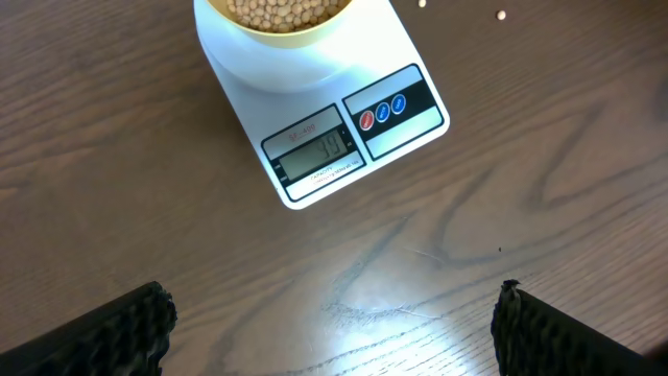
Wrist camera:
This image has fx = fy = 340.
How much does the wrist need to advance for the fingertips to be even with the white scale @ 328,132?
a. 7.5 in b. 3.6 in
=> a. 7.5 in
